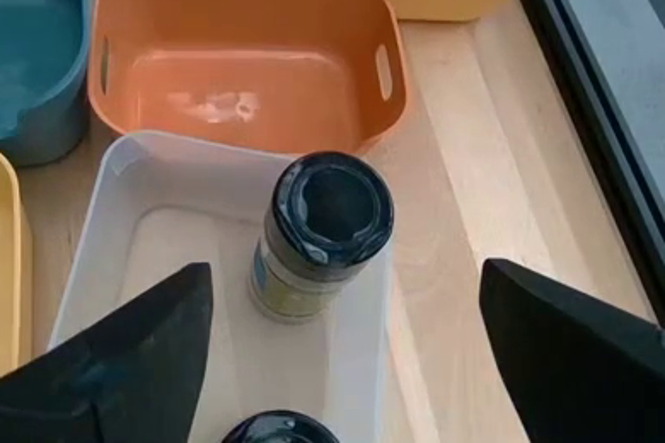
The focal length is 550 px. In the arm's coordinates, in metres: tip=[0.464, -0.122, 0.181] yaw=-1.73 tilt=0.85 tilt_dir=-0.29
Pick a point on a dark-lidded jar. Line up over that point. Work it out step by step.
Dark-lidded jar: pixel (324, 234)
Spot straight below the gripper: (262, 403)
Error right in the image ≈ 0.011 m
Error up in the image ≈ 0.042 m
Image right, in the arm's axes = (cos(yaw), sin(yaw)) = (cos(-1.73), sin(-1.73)) = (-0.159, -0.987)
Image up, in the arm's axes = (-sin(yaw), cos(yaw)) = (0.987, -0.159)
Move = error right × image right + error up × image up = 0.011 × (-0.159, -0.987) + 0.042 × (0.987, -0.159) = (0.040, -0.018) m
Target = tip + move = (0.464, -0.122) + (0.040, -0.018) = (0.504, -0.140) m
Distance to move = √(0.040² + (-0.018)²) = 0.044 m
Lined up before moving (within 0.02 m)? 0.044 ≥ 0.02, so no
